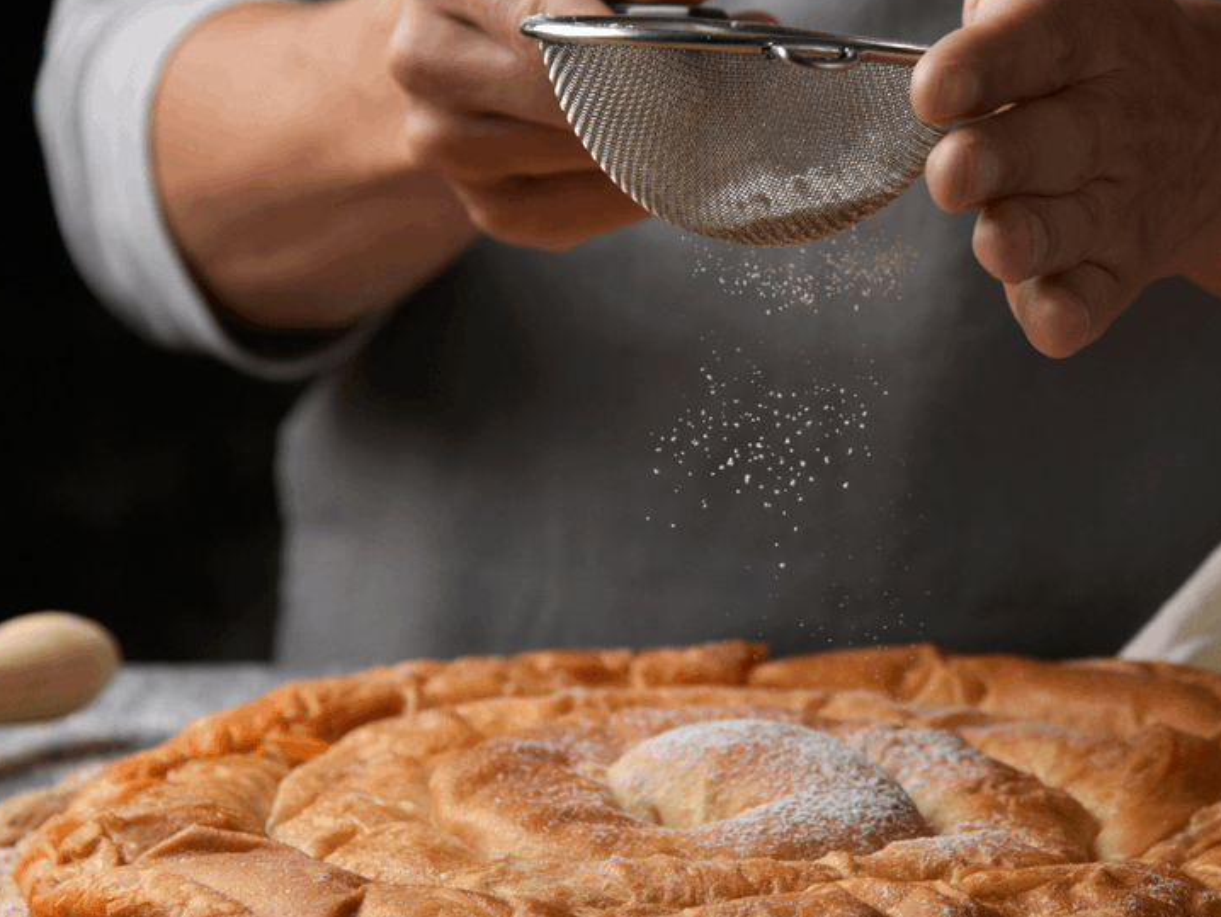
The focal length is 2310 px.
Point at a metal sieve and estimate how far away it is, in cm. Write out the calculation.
Position in the image: (737, 118)
Endpoints: (550, 77), (920, 159)
Span in the image = √((920 - 550)² + (159 - 77)²) = 379 px
Actual span ≈ 8.8 cm
Distance from the camera = focal length · actual span / span in the image = 2310 · 8.8 / 379 = 53.6 cm
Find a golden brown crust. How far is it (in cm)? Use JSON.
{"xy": [762, 870], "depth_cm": 47.8}
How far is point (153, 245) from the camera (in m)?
0.769
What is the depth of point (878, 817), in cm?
50.6
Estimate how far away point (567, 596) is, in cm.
80.7
